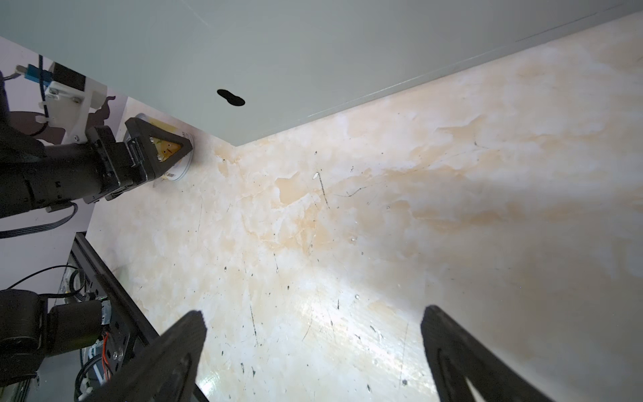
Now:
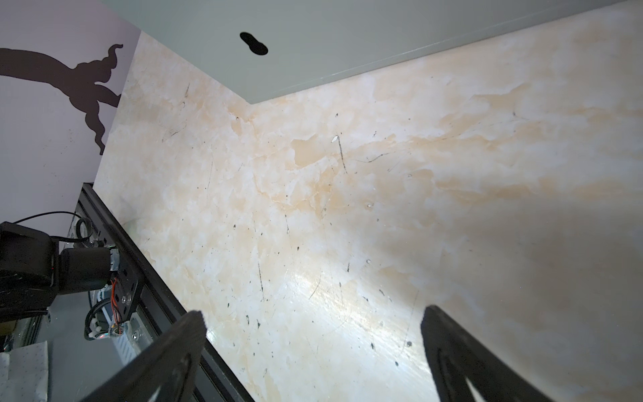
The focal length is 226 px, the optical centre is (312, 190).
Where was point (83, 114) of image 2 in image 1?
hidden
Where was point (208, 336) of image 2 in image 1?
[203, 389]
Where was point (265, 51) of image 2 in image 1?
[242, 103]
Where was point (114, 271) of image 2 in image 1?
[106, 325]
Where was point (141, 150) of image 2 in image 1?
[133, 196]
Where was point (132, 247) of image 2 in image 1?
[124, 297]
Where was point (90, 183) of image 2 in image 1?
[83, 232]
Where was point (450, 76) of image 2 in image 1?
[414, 112]
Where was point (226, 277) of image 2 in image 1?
[219, 322]
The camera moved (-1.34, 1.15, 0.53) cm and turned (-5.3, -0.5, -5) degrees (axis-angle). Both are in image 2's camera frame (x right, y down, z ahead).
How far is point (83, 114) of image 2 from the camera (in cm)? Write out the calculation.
Same point in image 1: hidden, so can't triangulate
Depth ~ 52.5 cm
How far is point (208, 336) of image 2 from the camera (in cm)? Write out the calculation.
Same point in image 1: (203, 389)
Lens distortion: small, but non-square pixels can throw off triangulation
Depth ~ 25.0 cm
